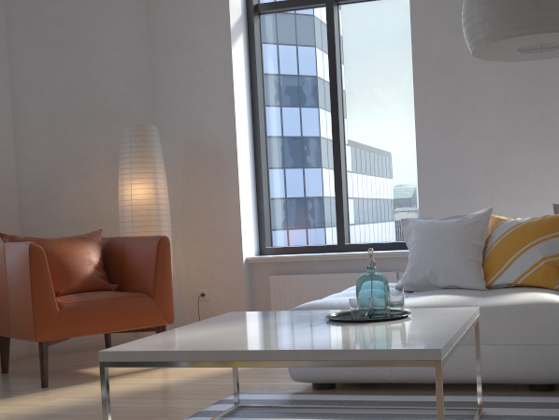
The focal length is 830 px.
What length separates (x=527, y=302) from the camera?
12.0ft

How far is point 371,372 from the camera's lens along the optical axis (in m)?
3.85

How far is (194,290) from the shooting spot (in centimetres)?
616

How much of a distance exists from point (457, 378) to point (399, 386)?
36cm

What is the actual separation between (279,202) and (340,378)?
2.69 m

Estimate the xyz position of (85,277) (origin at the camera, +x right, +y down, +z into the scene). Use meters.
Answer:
(-1.15, 0.40, 4.98)

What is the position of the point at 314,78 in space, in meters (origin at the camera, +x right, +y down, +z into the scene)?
(0.27, -0.99, 6.35)

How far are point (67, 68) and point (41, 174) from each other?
30.4 inches

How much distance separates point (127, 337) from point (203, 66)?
204cm

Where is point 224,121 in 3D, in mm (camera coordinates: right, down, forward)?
(-391, -638, 6083)

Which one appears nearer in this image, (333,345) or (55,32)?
(333,345)

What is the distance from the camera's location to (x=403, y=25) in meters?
6.12

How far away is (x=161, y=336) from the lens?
2.94 meters

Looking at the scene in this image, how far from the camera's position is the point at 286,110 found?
642cm

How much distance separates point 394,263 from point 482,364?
217cm

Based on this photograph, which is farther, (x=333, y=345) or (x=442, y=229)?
(x=442, y=229)

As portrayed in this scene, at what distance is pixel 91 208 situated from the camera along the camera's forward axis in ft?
19.8

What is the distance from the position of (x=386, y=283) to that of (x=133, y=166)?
2.92m

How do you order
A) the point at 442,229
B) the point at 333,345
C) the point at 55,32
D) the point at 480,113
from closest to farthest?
the point at 333,345
the point at 442,229
the point at 480,113
the point at 55,32

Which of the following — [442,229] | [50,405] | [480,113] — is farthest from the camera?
[480,113]

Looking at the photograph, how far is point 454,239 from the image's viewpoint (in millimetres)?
4382

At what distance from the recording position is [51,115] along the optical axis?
5953mm

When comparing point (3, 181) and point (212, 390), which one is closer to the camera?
point (212, 390)
